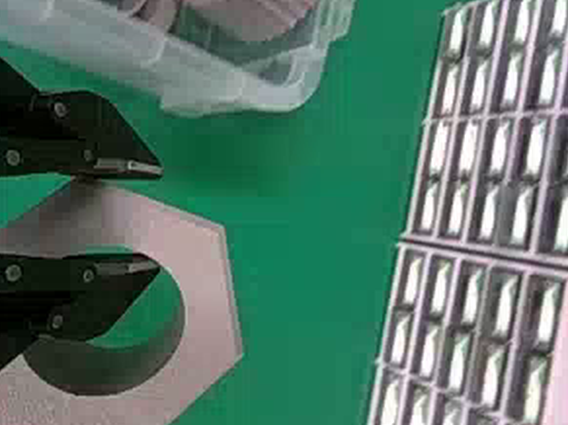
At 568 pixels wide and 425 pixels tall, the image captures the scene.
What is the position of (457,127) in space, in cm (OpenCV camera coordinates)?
(22.5, -11.0, 52.5)

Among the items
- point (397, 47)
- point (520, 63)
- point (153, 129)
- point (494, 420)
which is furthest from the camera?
point (397, 47)

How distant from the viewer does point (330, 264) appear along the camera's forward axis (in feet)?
1.627

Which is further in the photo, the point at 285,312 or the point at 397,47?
the point at 397,47

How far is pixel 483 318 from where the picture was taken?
445 mm

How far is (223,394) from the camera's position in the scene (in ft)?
1.399

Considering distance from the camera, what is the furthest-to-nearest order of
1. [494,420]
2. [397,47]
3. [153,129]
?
[397,47] → [494,420] → [153,129]

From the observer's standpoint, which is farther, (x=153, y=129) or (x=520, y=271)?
(x=520, y=271)

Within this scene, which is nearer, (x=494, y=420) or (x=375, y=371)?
(x=494, y=420)

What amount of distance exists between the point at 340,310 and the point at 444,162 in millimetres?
232

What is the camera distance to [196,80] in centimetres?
24.0

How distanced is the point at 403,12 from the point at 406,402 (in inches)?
19.60

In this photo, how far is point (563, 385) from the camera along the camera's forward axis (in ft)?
1.312

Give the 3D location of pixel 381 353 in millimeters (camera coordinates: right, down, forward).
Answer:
(132, 190, 553)

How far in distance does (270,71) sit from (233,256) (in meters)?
0.187

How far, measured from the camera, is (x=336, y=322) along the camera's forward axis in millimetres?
510

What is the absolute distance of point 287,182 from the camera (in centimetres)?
45.1

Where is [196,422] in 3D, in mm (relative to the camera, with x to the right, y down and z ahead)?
(-83, 202, 412)

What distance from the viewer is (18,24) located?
10.00 inches

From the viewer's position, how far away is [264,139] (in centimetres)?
42.9

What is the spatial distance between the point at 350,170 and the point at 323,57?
0.756ft

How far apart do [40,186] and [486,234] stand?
17.21 inches

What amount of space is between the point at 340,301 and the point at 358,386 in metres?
0.128
